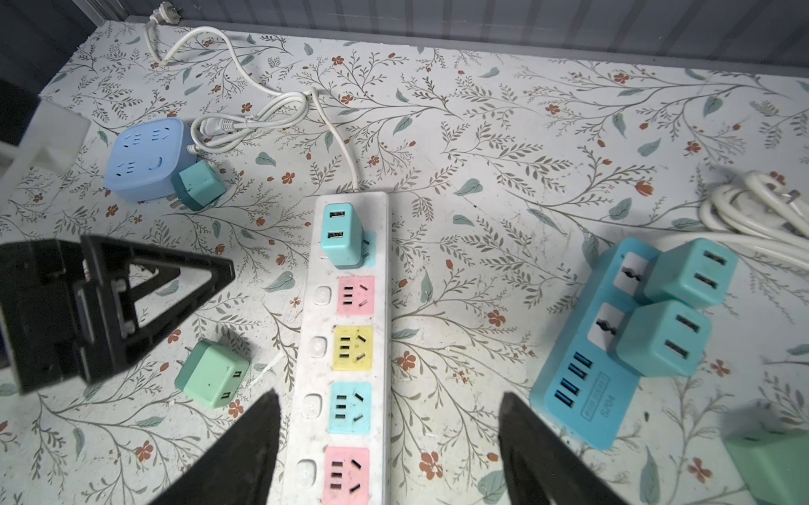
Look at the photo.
How far is it from the fingertips to the teal plug near 664,335, in centimetres?
Answer:
18.9cm
Checking: how far is the white power strip near 338,437 from my camera right now, in centimetres?
Answer:
21.7cm
Relative to the gripper, how far over to the left or right is the white power strip near 338,437, in centimetres?
Answer:
left by 3.7cm
